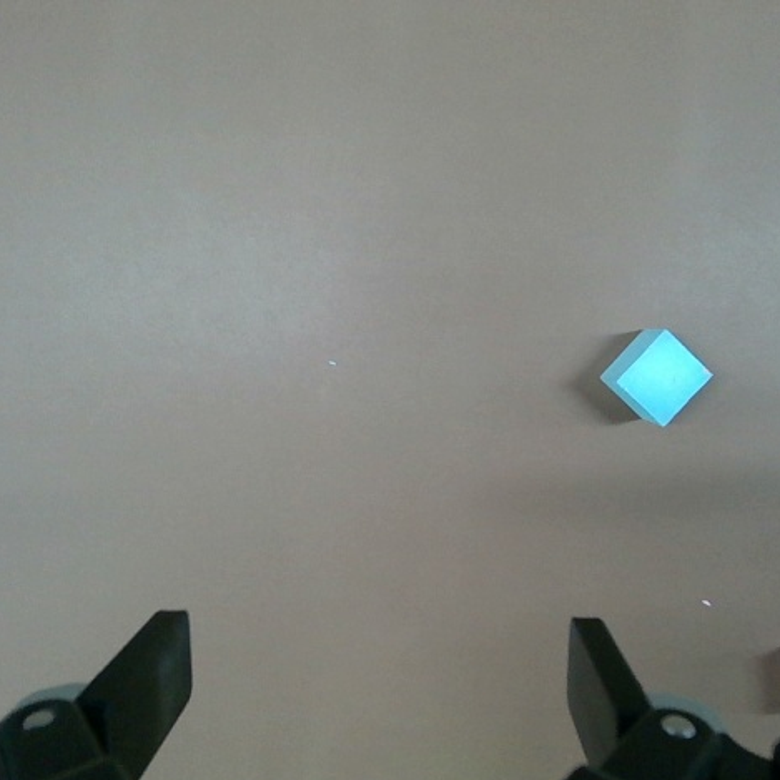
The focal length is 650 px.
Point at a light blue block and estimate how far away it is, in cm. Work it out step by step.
Pixel: (657, 375)
Edge pixels: (627, 348), (685, 403)
Apparent span = √((685 − 627)² + (403 − 348)²) = 80 px
Real span ≈ 6.9 cm
Depth = focal length × real span / apparent span = 650 × 6.9 / 80 = 56.1 cm
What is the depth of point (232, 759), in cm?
65.8
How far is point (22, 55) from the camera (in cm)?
58.3
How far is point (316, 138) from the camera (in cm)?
58.9
